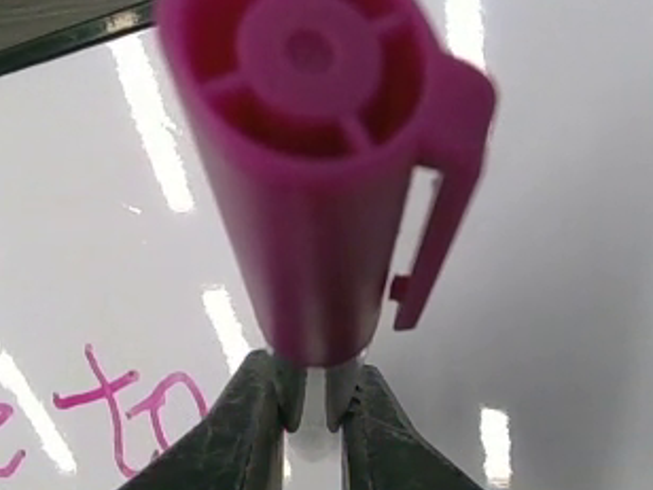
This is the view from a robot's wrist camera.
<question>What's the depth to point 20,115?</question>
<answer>roughly 19.7 cm</answer>
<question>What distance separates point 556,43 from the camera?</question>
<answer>roughly 15.5 cm</answer>
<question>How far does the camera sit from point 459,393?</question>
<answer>roughly 17.6 cm</answer>
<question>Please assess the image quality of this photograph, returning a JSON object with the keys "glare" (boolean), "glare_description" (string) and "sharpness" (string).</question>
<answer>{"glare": true, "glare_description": "Several bright, elongated reflections appear on the glossy surface.", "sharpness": "The image is somewhat soft, with limited fine detail."}</answer>
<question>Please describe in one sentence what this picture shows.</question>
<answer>A dark two-fingered gripper holds a magenta marker with a clip over a glossy white surface that bears pink handwriting and bright reflections.</answer>
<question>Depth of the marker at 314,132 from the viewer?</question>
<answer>roughly 5.4 cm</answer>
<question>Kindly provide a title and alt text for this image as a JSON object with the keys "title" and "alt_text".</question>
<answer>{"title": "Gripper Holding a Magenta Marker", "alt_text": "A close view of a magenta marker held between two dark gripper fingers above a shiny white surface with pink writing at the lower left."}</answer>
